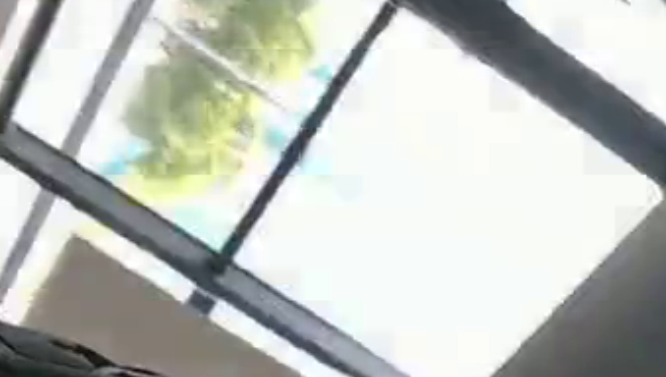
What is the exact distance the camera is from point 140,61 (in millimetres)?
3345

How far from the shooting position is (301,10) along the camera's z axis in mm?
3182

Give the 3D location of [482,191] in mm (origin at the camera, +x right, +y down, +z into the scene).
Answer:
(576, 14, 3273)

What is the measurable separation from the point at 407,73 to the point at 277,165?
62.6 centimetres

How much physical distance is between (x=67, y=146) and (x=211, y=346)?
100.3 cm

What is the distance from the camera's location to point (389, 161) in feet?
10.86

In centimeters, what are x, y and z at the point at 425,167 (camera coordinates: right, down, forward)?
(35.7, -7.6, 329.0)

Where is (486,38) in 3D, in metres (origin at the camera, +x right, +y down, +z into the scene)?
(0.543, -0.528, 3.036)

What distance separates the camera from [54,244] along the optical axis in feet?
11.79

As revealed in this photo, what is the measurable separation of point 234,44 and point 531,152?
1.19 metres

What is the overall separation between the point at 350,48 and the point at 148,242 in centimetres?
112.3

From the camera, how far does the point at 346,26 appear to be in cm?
316.9

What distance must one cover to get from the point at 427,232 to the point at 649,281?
33.77 inches

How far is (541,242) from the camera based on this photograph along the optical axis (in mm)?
3296

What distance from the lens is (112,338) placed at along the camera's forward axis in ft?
11.74

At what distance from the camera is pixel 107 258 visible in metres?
3.47

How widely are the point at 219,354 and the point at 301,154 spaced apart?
91.7 centimetres

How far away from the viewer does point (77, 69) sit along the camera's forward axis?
3.36m
